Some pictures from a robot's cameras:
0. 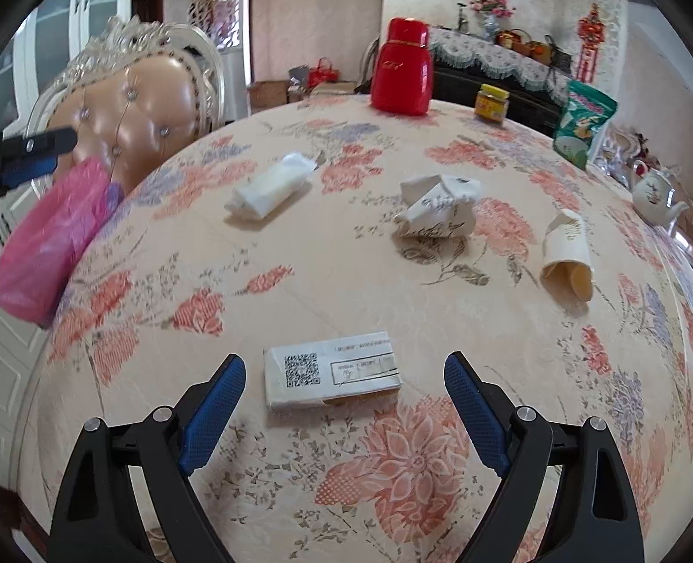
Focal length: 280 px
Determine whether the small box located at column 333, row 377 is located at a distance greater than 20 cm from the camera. No.
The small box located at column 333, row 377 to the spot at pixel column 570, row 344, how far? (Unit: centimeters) It's about 18.7 cm.
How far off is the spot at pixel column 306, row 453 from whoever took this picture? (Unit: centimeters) I'd estimate 11.7 cm.
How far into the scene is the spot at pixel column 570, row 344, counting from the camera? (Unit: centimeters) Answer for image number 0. It's about 16.3 cm away.
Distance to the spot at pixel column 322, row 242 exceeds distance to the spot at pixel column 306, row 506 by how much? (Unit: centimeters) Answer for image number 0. 12.2 cm.
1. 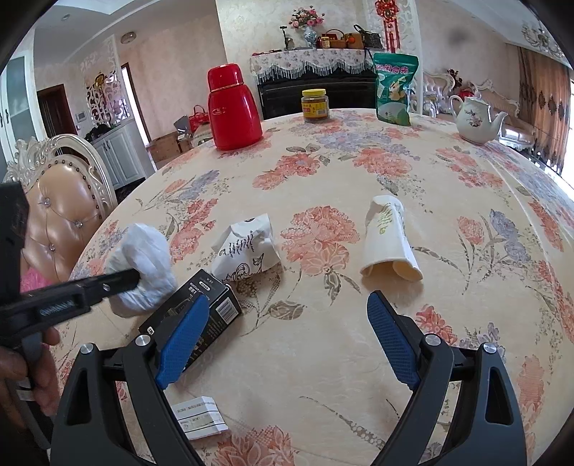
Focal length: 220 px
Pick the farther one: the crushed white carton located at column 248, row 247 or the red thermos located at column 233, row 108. The farther one is the red thermos.
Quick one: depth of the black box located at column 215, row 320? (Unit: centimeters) 16.9 cm.
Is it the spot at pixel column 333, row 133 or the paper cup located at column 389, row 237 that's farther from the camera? The more distant is the spot at pixel column 333, row 133.
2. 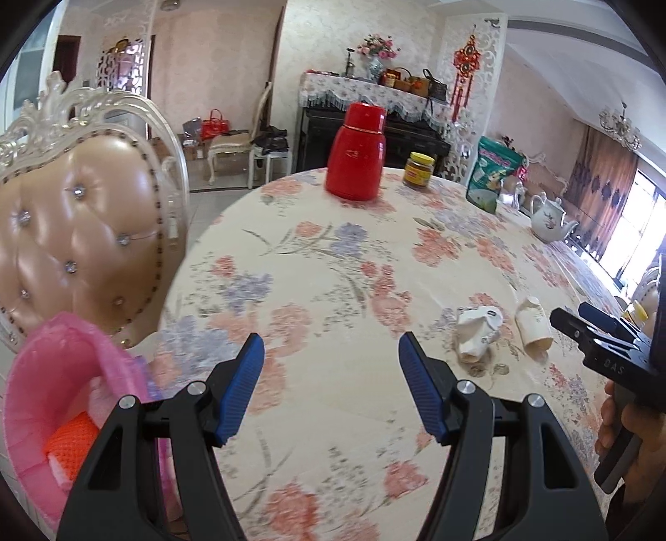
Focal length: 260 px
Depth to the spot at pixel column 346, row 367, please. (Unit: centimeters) I'd say 26.2 cm.
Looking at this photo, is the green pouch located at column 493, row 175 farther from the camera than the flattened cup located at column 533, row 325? Yes.
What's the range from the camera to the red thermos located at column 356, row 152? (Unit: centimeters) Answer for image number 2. Close to 53.7 cm.
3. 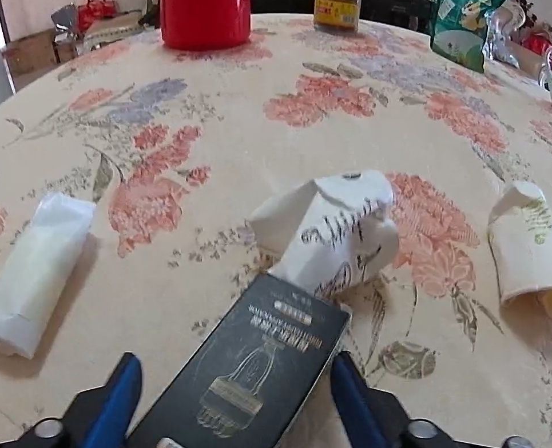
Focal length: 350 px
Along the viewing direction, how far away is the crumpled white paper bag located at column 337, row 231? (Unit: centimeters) Maybe 14.7 cm.
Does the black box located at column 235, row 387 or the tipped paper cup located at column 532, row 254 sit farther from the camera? Farther: the tipped paper cup
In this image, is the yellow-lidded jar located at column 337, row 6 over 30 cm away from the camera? Yes.
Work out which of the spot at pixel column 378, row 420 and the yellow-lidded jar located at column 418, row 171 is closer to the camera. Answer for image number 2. The nearer one is the spot at pixel column 378, row 420.
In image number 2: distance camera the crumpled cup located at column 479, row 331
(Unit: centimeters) I'd say 27.6 cm.
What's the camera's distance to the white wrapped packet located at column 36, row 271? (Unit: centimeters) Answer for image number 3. 14.2 cm or so.
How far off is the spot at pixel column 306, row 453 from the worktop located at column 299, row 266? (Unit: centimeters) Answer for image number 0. Somewhere around 12.9 cm.
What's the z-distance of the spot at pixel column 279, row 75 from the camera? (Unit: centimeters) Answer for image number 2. That's 191.7 cm.
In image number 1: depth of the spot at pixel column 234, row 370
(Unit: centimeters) I'd say 15.3 cm.
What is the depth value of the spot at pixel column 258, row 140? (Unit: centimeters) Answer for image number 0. Approximately 38.2 cm.
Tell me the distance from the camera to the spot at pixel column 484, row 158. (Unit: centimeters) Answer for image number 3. I'd estimate 31.2 cm.
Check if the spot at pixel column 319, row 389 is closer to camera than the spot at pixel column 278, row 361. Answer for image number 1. Yes.
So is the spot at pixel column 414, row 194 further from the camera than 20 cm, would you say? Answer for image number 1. Yes.
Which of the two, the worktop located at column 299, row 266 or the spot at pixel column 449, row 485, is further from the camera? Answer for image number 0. The worktop located at column 299, row 266 lies farther out.
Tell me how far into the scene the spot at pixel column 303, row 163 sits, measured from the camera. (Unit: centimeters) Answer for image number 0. Roughly 26.2 cm from the viewpoint.
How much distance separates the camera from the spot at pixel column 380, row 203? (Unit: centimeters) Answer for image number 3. It's about 15.7 cm away.
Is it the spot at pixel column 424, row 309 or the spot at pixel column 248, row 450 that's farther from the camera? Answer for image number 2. The spot at pixel column 424, row 309.
